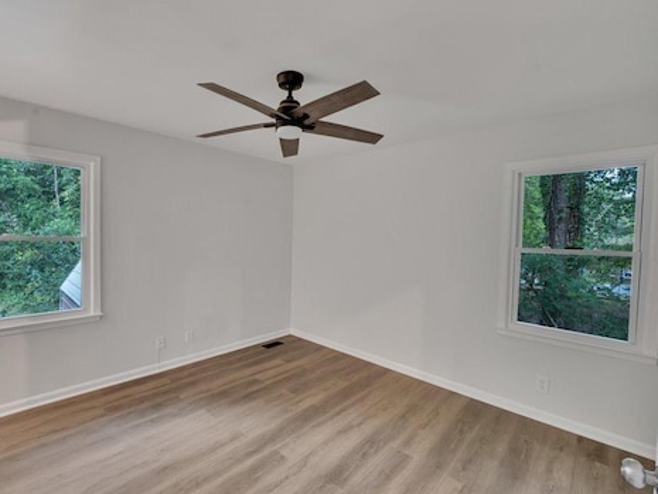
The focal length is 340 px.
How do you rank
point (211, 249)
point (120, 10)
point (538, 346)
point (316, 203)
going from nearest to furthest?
1. point (120, 10)
2. point (538, 346)
3. point (211, 249)
4. point (316, 203)

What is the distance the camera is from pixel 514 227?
302 cm

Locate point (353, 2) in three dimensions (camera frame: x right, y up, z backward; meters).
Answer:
(0.09, 1.03, -1.45)

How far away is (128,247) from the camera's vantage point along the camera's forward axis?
3.01m

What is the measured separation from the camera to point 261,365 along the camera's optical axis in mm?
3607

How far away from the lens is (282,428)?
2.52 meters

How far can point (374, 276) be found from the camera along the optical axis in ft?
12.7

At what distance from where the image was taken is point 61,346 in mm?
2639

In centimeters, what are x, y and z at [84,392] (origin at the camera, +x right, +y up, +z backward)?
(-212, -125, -276)

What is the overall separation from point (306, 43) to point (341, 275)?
2.83 metres

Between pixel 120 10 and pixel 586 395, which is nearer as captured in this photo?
pixel 120 10

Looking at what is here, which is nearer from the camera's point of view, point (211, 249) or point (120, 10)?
point (120, 10)

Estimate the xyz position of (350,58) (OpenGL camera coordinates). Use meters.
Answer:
(0.10, 1.03, -1.88)

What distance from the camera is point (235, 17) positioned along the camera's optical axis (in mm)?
1507

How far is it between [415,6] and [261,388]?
300cm

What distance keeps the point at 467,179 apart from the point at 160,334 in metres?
3.29

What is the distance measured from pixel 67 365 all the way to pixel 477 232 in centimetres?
370

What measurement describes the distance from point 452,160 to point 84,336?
12.0ft

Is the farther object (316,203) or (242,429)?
(316,203)

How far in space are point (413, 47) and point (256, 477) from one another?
2545mm

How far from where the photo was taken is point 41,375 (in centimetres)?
253

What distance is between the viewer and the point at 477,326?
3189 mm

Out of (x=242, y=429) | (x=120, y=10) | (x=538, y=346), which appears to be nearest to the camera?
(x=120, y=10)
